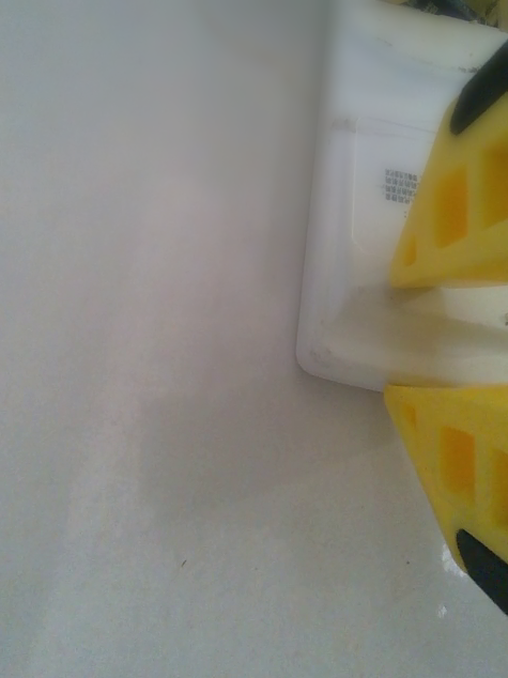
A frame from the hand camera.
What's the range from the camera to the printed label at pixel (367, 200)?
10.0 cm
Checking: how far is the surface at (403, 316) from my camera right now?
9.2 cm
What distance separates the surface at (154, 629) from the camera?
8.2 cm
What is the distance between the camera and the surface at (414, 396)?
7.8 cm
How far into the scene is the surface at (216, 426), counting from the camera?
9.5 cm
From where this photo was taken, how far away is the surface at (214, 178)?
11.4 cm
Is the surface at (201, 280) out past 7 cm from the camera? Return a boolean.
True
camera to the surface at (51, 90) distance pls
11.4 cm
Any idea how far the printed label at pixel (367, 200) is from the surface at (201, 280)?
4.4 cm
